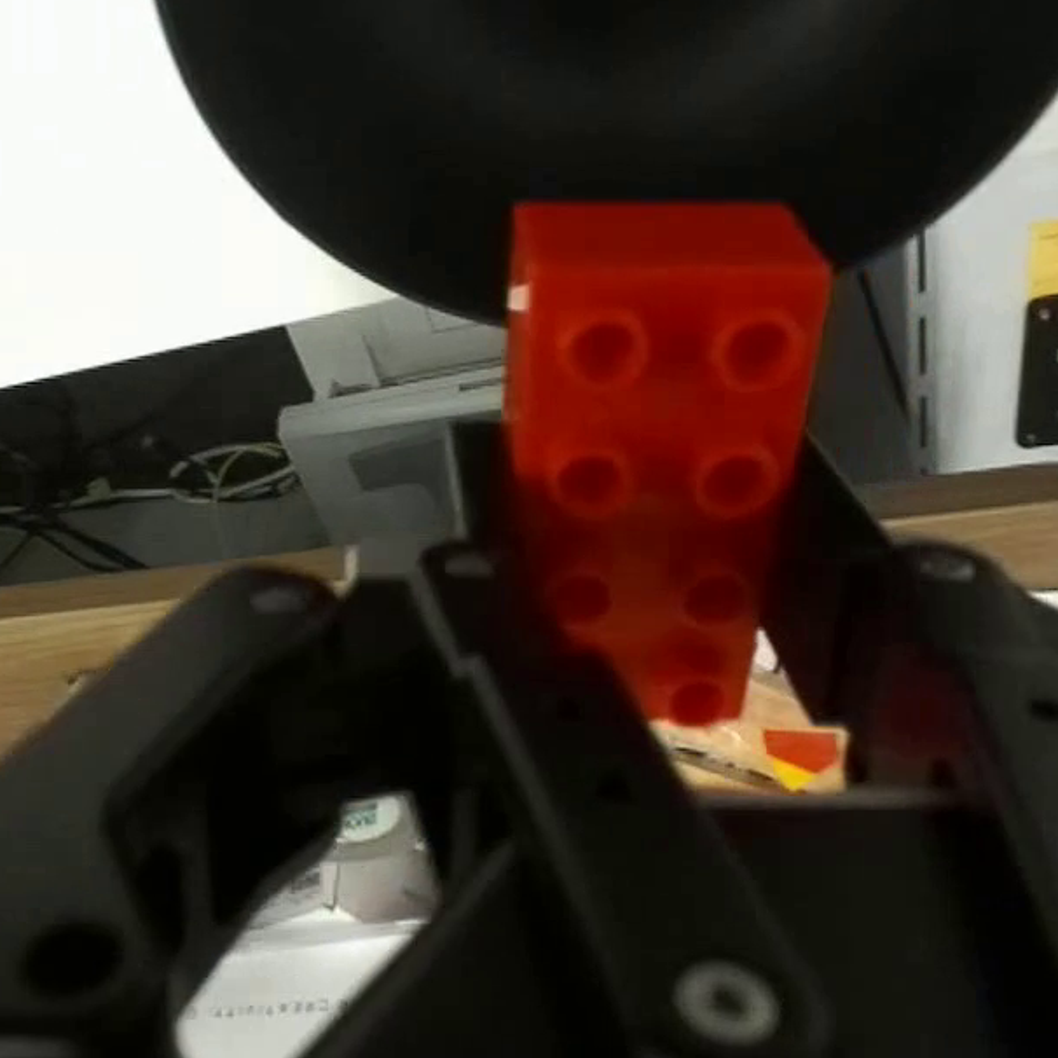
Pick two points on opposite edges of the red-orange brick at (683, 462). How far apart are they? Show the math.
True span ≈ 3.3 cm
Edges: (508, 453), (795, 469)
Span in pixels = √((795 - 508)² + (469 - 453)²) = 287 px
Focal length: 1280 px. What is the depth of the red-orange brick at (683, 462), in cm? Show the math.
Depth = focal length · true span / span in pixels = 1280 · 3.3 / 287 = 14.7 cm
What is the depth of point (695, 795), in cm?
9.3
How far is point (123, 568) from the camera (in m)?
1.63
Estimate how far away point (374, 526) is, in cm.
123.9
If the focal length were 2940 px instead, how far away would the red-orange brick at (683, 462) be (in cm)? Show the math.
Depth = focal length · true span / span in pixels = 2940 · 3.3 / 287 = 33.8 cm
